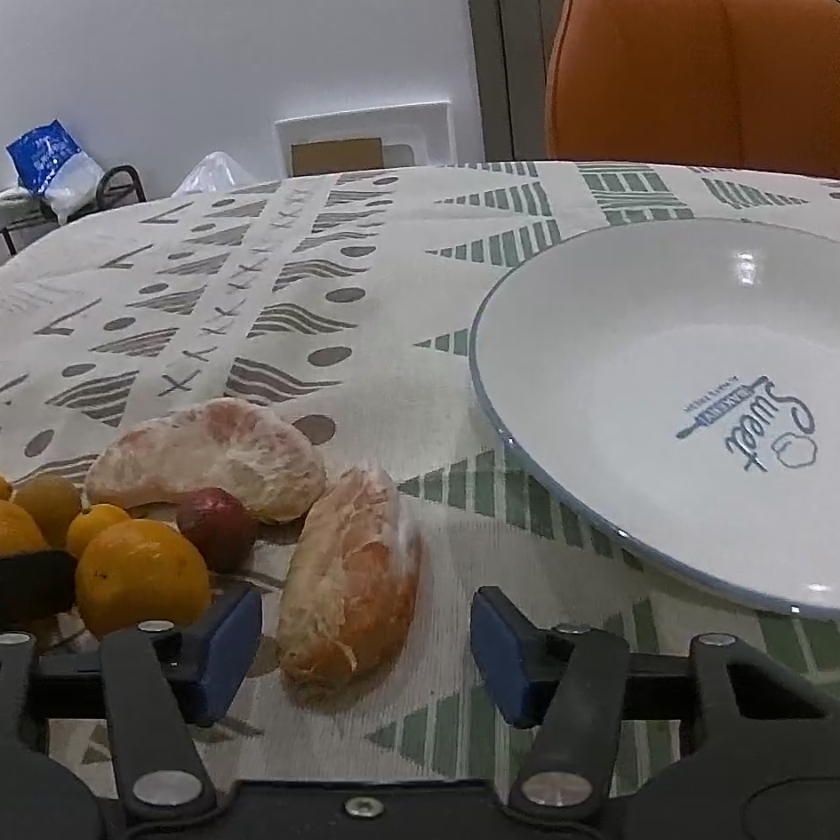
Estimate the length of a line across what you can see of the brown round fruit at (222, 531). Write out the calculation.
Physical span ≈ 2.5 cm
Edge pixels: (192, 494), (245, 559)
Span in the image = √((245 − 192)² + (559 − 494)²) = 84 px
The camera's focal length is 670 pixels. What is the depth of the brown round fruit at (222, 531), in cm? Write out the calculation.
Distance from the camera = focal length × physical span ÷ span in the image = 670 × 2.5 ÷ 84 = 19.9 cm
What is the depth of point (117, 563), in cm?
16.4
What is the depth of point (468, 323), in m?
0.28
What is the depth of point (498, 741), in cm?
14.1
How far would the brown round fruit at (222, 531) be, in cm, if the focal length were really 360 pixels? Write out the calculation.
Distance from the camera = focal length × physical span ÷ span in the image = 360 × 2.5 ÷ 84 = 10.7 cm
